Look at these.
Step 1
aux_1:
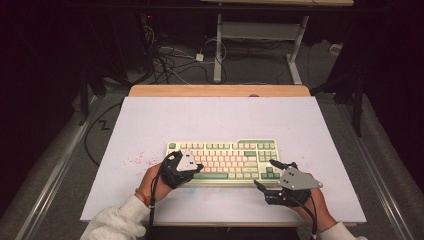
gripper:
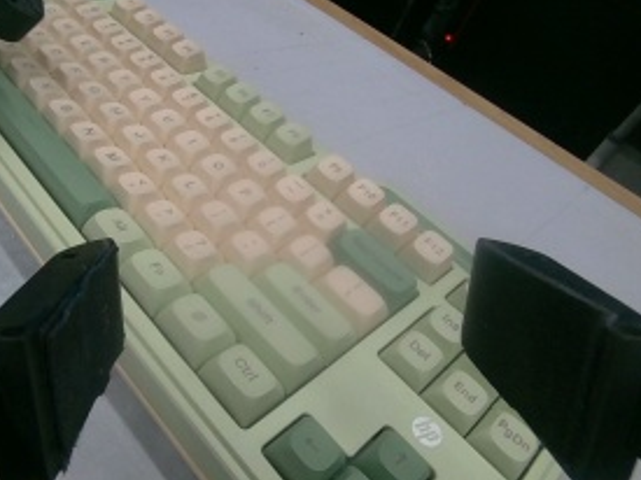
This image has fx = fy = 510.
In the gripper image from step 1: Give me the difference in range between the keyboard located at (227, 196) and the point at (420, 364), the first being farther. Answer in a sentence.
The keyboard located at (227, 196) sits 3.1 centimeters further back.

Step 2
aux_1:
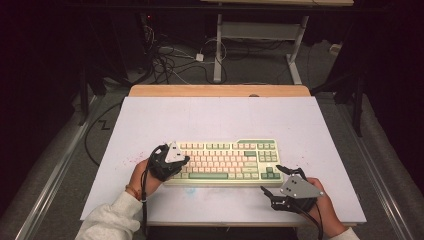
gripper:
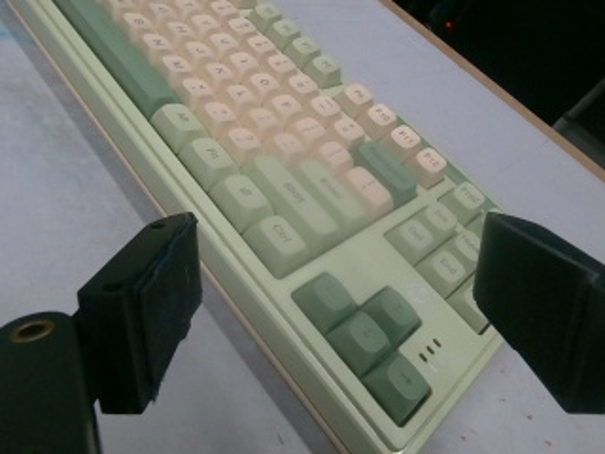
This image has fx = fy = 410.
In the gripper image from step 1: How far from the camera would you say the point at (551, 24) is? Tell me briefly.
164.9 centimeters, roughly.

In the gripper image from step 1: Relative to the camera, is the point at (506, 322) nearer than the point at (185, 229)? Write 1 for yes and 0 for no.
1

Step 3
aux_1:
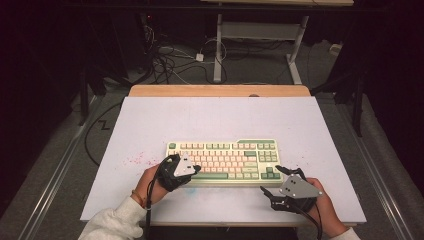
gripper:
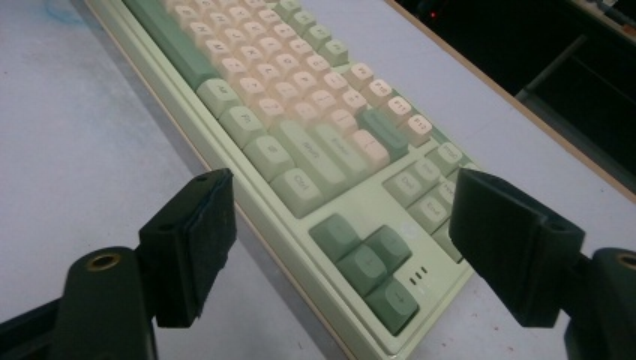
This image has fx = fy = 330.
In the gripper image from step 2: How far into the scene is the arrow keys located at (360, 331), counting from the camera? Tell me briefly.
Close to 14.2 centimeters.

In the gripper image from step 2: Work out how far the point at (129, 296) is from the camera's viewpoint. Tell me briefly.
Close to 6.5 centimeters.

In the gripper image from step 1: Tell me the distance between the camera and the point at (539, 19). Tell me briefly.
Depth: 167.7 centimeters.

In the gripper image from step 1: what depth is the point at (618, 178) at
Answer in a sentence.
The point at (618, 178) sits about 156.4 centimeters away.

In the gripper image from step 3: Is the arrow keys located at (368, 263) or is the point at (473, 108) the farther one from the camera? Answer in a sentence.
It's the point at (473, 108).

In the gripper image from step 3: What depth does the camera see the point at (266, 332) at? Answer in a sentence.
The depth is 13.7 centimeters.

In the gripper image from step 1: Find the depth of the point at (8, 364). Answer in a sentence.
It's 6.0 centimeters away.

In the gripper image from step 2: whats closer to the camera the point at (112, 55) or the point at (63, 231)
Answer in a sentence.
The point at (63, 231) is closer to the camera.

